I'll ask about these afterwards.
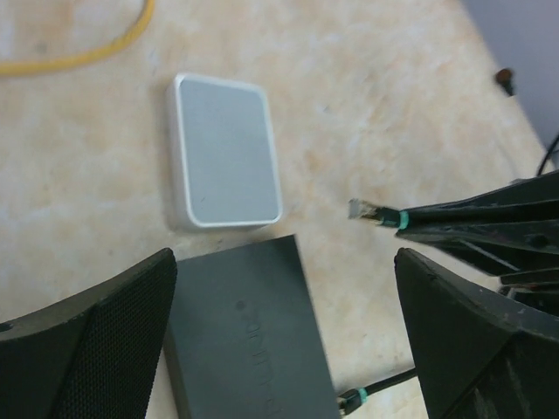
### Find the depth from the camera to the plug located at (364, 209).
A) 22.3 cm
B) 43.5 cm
A) 22.3 cm

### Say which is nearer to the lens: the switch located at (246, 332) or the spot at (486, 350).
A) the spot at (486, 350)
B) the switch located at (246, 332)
A) the spot at (486, 350)

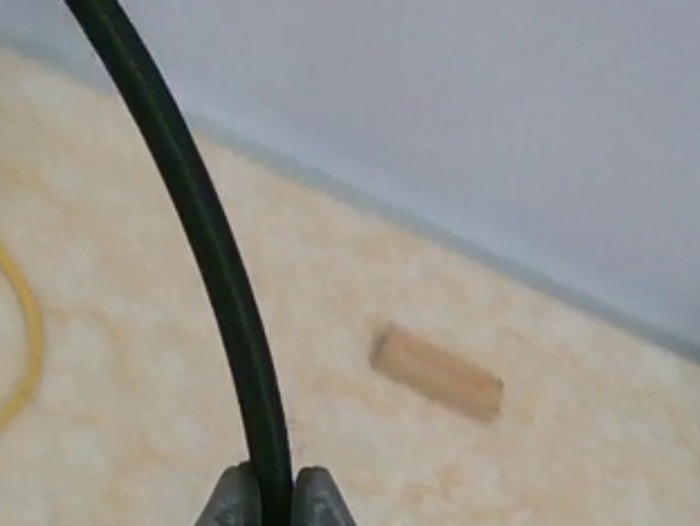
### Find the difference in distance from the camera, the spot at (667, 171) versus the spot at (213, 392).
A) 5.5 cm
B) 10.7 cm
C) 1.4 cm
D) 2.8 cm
B) 10.7 cm

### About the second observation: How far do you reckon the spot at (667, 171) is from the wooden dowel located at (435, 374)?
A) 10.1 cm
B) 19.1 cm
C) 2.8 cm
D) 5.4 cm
B) 19.1 cm

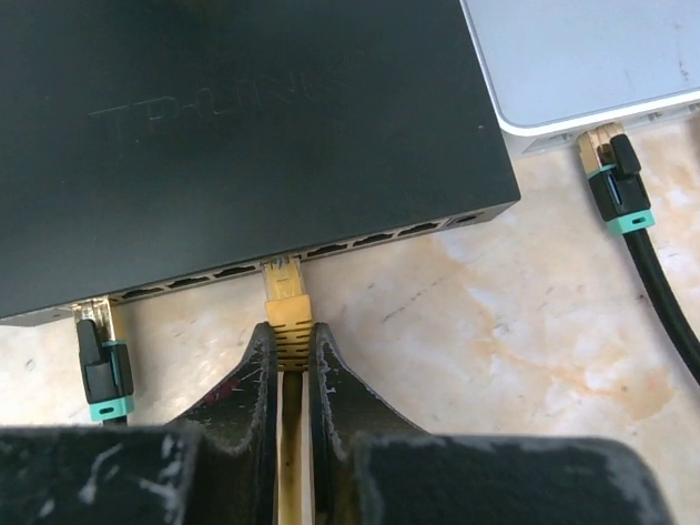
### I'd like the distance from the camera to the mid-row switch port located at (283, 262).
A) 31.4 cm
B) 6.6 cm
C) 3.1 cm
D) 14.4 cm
D) 14.4 cm

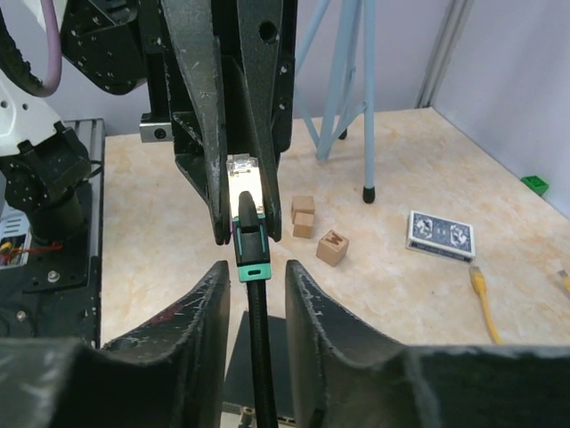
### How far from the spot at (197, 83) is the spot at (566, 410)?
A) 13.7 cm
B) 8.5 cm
A) 13.7 cm

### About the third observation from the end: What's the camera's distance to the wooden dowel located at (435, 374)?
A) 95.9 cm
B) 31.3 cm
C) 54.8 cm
C) 54.8 cm

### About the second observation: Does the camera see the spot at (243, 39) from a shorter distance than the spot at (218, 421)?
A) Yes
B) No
B) No

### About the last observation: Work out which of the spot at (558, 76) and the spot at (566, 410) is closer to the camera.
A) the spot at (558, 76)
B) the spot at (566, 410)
B) the spot at (566, 410)

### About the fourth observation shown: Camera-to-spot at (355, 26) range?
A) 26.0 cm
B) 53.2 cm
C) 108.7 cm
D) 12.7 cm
B) 53.2 cm

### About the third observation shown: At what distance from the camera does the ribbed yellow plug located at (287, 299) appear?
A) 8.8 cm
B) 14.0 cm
B) 14.0 cm

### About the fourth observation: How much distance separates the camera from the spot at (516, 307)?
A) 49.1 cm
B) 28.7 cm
A) 49.1 cm

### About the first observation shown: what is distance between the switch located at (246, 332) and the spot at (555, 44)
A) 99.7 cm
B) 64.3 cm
B) 64.3 cm

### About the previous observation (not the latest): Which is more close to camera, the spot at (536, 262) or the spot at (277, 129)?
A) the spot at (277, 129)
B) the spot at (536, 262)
A) the spot at (277, 129)

